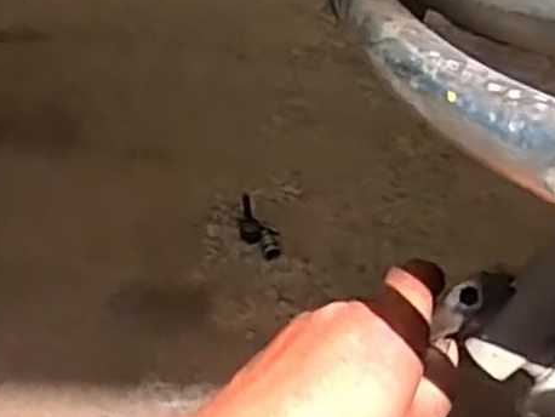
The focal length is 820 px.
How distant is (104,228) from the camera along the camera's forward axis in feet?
3.692

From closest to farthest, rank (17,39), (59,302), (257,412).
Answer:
1. (257,412)
2. (59,302)
3. (17,39)

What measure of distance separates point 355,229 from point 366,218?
26mm

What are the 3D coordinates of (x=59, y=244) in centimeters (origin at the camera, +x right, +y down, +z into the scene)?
(-29.4, 4.8, 109.5)

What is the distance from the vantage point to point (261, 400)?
13.24 inches

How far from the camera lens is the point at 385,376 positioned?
0.333 meters

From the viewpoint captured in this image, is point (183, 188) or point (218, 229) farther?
point (183, 188)

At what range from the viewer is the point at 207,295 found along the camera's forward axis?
37.85 inches

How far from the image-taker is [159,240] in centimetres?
114.5

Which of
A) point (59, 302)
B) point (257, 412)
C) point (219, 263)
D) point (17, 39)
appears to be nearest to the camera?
point (257, 412)

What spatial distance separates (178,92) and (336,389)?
0.942m

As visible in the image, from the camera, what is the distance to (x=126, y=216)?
1.136m

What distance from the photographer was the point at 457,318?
1.242 feet

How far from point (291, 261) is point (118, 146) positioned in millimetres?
318

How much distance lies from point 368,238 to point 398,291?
2.151ft

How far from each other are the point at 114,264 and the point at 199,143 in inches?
8.33

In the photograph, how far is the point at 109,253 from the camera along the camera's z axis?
44.19 inches

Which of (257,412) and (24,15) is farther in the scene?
(24,15)

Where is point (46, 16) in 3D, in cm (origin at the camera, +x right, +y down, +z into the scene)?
(-44.4, -37.0, 156.9)

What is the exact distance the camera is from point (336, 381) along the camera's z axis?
33.5 centimetres

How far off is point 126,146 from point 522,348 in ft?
2.769

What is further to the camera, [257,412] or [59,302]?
[59,302]

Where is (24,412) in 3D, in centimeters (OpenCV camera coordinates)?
(-26.7, 21.6, 85.1)
